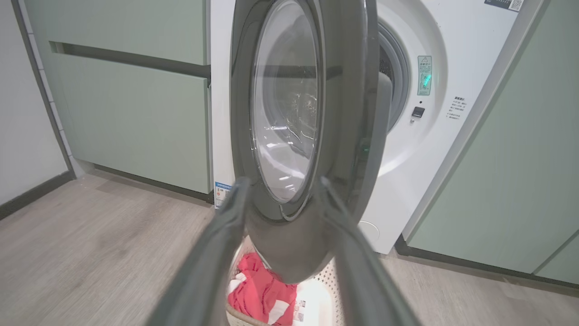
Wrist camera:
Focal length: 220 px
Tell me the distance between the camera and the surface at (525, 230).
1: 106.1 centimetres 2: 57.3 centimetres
2

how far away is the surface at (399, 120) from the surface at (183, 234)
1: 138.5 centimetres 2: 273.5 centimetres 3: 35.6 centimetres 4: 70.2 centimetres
4

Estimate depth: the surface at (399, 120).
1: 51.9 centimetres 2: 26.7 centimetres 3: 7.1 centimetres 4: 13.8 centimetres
1

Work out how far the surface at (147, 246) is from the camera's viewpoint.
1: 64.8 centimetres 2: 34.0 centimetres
1

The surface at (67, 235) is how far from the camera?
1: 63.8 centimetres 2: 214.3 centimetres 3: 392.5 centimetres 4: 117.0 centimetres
1

